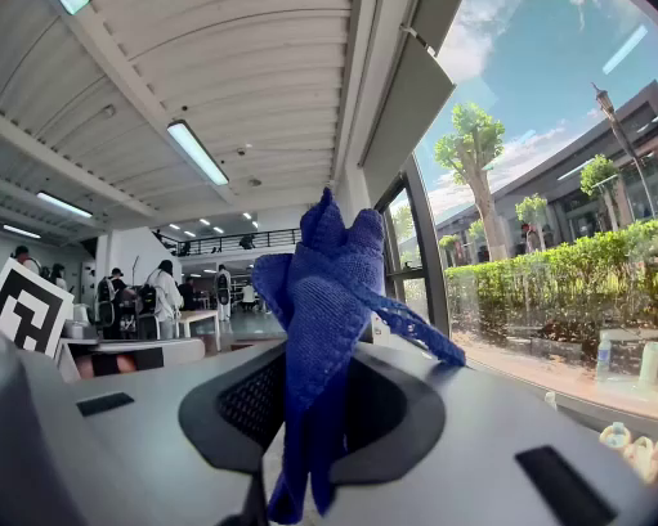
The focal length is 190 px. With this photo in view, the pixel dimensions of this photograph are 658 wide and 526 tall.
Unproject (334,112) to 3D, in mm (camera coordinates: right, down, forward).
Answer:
(83, -1720, 1856)

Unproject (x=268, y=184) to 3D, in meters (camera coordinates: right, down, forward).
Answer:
(-1.090, -1.414, 3.231)

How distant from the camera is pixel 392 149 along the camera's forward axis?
154.3cm

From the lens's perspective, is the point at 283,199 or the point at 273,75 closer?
the point at 273,75

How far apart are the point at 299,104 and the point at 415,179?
1.455m

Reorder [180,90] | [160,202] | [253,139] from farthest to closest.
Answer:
[160,202], [253,139], [180,90]

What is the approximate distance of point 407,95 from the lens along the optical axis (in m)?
1.073

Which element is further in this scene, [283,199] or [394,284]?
[283,199]

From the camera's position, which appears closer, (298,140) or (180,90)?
(180,90)

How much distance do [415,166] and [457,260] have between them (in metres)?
0.845

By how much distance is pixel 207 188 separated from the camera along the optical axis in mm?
2883

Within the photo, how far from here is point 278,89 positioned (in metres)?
1.434

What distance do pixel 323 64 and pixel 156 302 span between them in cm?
329.4

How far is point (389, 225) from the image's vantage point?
2.252 metres

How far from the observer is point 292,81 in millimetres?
1375

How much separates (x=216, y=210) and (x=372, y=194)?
2.954 meters

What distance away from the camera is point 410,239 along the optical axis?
1.851 meters

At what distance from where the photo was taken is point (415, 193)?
1445 mm

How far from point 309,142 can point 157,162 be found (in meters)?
2.215

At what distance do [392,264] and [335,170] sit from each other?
5.529 ft

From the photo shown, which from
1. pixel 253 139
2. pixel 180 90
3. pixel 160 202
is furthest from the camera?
pixel 160 202

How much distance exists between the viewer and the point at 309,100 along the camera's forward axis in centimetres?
164.4

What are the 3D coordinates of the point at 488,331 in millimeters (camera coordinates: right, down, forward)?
(987, 441, 1013)
